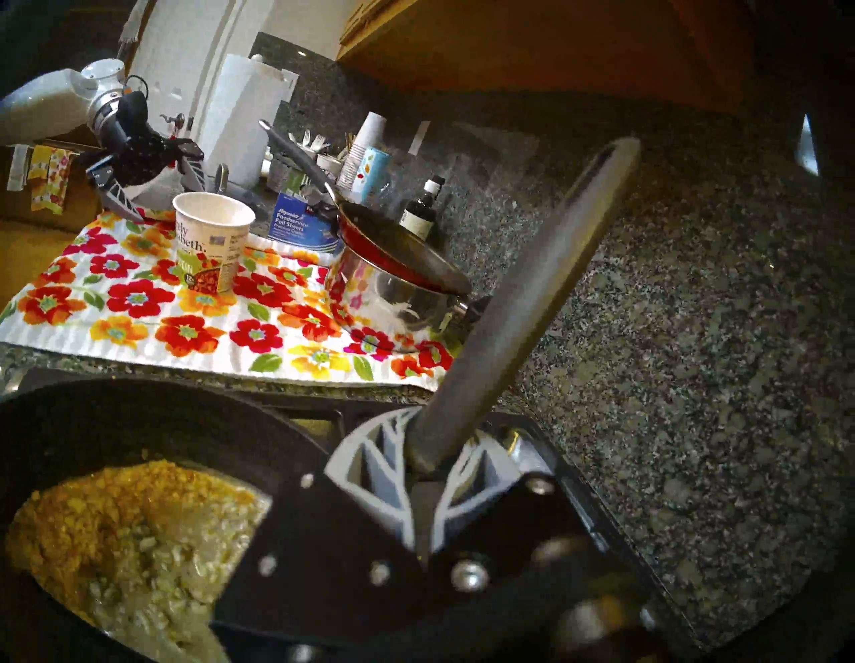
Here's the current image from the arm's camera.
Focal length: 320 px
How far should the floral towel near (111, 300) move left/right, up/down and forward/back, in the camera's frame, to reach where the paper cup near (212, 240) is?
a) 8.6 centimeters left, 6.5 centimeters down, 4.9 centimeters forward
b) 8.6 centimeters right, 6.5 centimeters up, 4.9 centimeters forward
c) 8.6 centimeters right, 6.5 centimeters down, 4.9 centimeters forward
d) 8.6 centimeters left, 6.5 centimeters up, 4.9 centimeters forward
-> b
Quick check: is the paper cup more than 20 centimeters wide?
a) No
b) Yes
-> a
